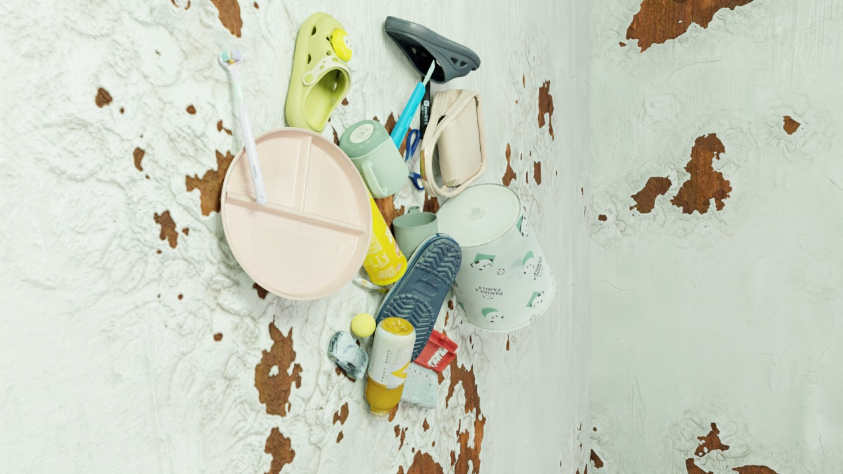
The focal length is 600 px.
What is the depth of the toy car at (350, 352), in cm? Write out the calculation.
Edges: (331, 338), (365, 371)
Real span across the line of sight ≈ 7.8 cm
Span in the image = √((365 − 331)² + (371 − 338)²) = 47 px
Distance from the camera = focal length × real span ÷ span in the image = 600 × 7.8 ÷ 47 = 99.6 cm
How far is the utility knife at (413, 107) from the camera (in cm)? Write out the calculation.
Edges: (433, 59), (394, 144)
Real span across the line of sight ≈ 16.8 cm
Span in the image = √((433 − 394)² + (144 − 59)²) = 94 px
Distance from the camera = focal length × real span ÷ span in the image = 600 × 16.8 ÷ 94 = 107.2 cm
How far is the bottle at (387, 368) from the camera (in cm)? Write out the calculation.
Edges: (398, 317), (378, 419)
Real span across the line of sight ≈ 17.7 cm
Span in the image = √((398 − 378)² + (419 − 317)²) = 104 px
Distance from the camera = focal length × real span ÷ span in the image = 600 × 17.7 ÷ 104 = 102.1 cm
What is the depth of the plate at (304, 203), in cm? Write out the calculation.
Edges: (295, 127), (295, 300)
Real span across the line of sight ≈ 22.9 cm
Span in the image = 300 − 127 = 173 px
Distance from the camera = focal length × real span ÷ span in the image = 600 × 22.9 ÷ 173 = 79.4 cm
